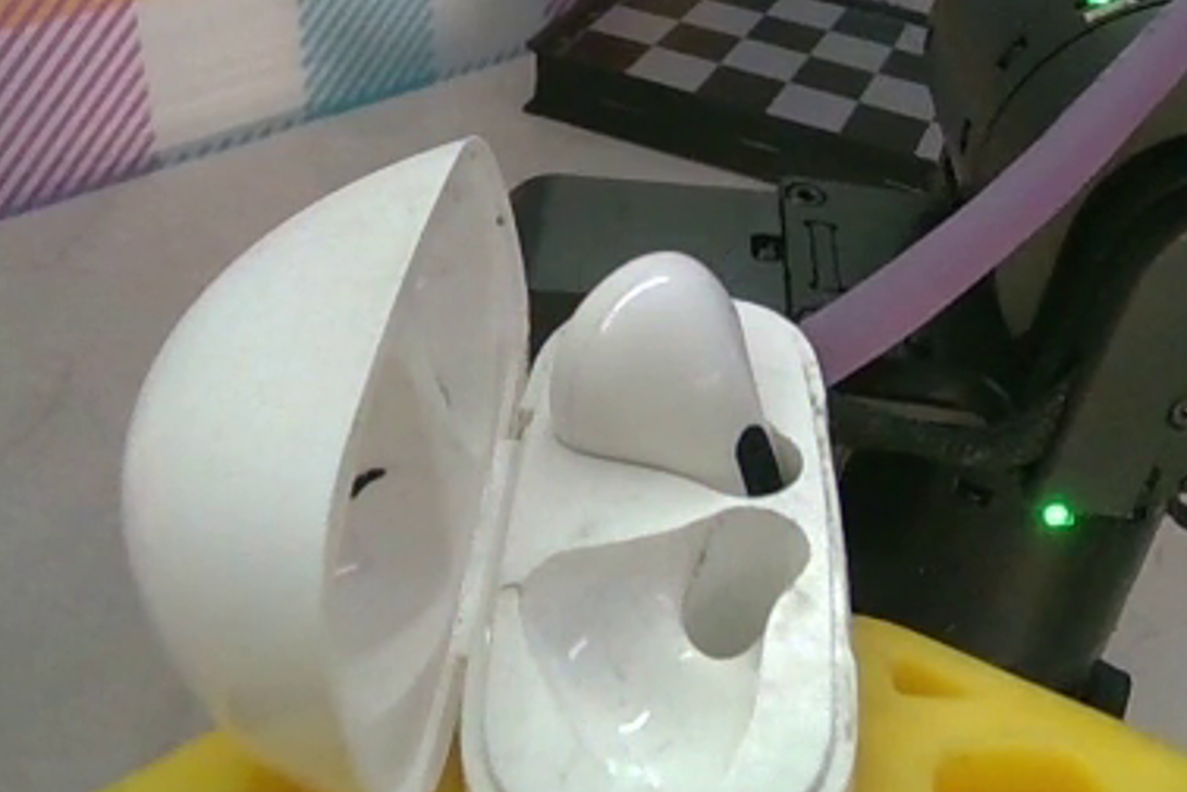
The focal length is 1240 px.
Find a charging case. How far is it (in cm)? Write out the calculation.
Pixel: (381, 567)
Opposite edges: (201, 298), (849, 785)
Apparent span = sqrt((849 - 201)^2 + (785 - 298)^2) = 811 px
Actual span ≈ 4.1 cm
Depth = focal length * actual span / apparent span = 1240 * 4.1 / 811 = 6.3 cm
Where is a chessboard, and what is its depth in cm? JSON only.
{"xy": [717, 64], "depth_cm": 68.1}
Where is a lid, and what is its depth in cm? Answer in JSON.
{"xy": [325, 410], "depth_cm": 5.7}
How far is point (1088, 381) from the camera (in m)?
0.160
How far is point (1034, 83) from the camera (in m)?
0.169
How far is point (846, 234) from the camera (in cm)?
20.6
